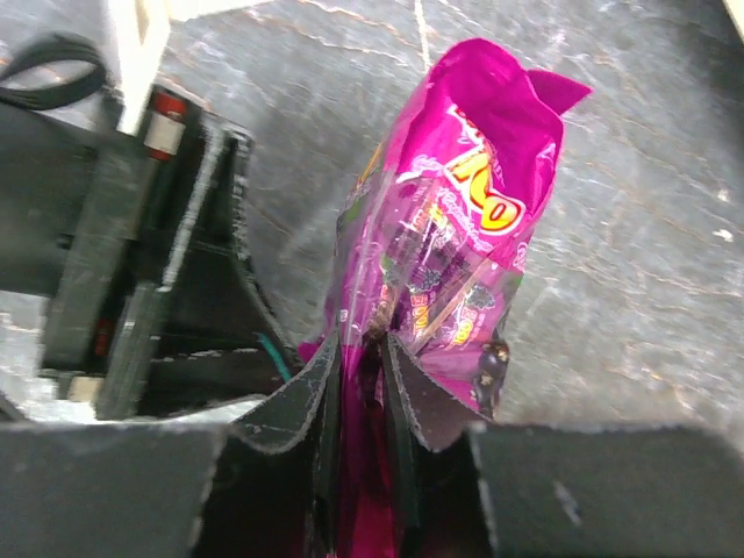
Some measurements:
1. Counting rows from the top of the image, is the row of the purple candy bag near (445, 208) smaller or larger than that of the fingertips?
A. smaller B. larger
A. smaller
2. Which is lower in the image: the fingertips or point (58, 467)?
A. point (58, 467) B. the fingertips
A. point (58, 467)
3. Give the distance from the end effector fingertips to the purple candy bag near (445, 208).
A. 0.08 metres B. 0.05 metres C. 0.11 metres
B. 0.05 metres
